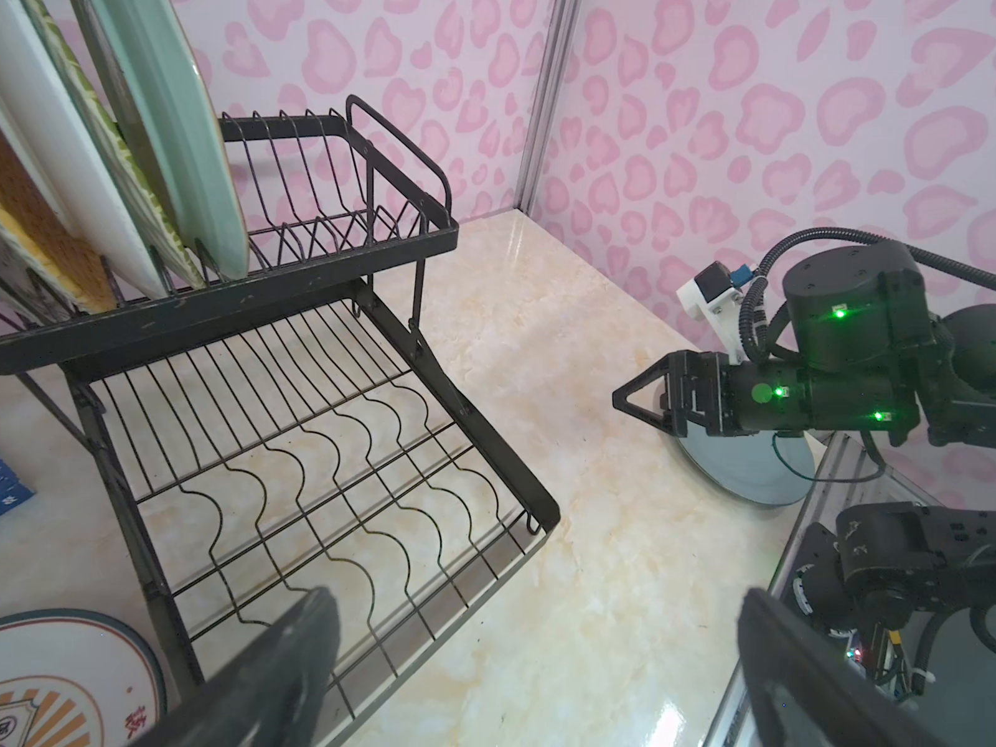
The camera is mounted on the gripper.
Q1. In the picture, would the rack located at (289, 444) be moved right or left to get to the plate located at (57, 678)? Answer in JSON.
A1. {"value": "left"}

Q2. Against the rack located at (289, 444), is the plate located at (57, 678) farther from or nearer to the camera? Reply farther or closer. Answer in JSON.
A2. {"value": "closer"}

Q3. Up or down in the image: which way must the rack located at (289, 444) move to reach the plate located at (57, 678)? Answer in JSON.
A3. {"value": "down"}

